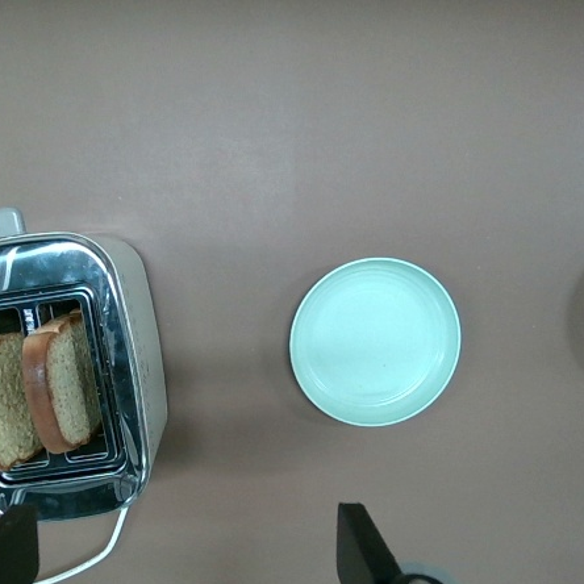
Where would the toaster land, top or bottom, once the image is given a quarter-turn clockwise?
top

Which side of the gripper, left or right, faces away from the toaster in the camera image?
right

